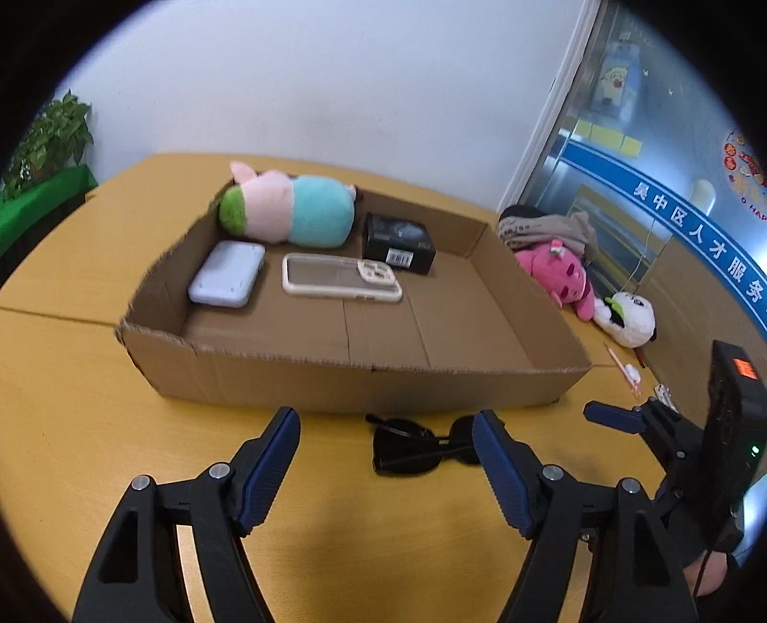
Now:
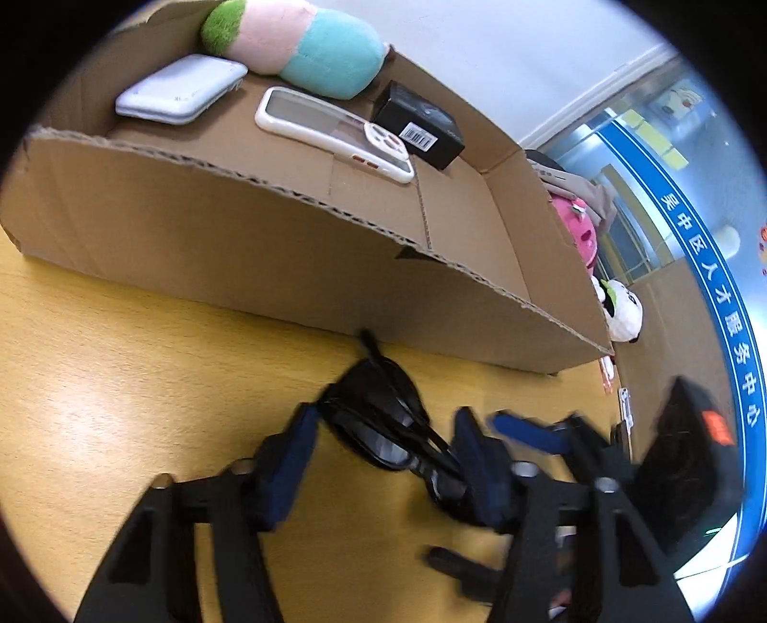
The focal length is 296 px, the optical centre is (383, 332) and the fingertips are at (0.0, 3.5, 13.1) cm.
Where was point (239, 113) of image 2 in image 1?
[271, 283]
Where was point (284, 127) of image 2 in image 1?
[303, 291]
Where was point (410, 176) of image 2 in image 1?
[400, 294]
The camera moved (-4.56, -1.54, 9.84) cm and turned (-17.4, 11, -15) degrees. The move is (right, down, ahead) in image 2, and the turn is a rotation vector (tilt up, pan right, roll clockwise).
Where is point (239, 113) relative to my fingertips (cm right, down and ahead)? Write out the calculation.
Same point in image 1: (271, 283)
Lens distortion: too large to triangulate
Depth by eye ~ 15.8 cm
Right of the camera ~ -10.9 cm
Down from the camera ~ -16.6 cm
Offset = (right, down, depth) - fingertips = (-10.9, -16.6, 15.8) - (0.0, 3.5, 13.1) = (-10.9, -20.1, 2.7) cm
If I closed now, would that point be between the fingertips? no
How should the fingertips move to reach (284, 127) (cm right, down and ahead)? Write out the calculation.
Same point in image 1: (303, 291)
Lens distortion: too large to triangulate
Depth by eye ~ 16.8 cm
Right of the camera ~ -7.2 cm
Down from the camera ~ -14.9 cm
Offset = (right, down, depth) - fingertips = (-7.2, -14.9, 16.8) - (0.0, 3.5, 13.1) = (-7.2, -18.4, 3.7) cm
If I closed now, would that point be between the fingertips? no
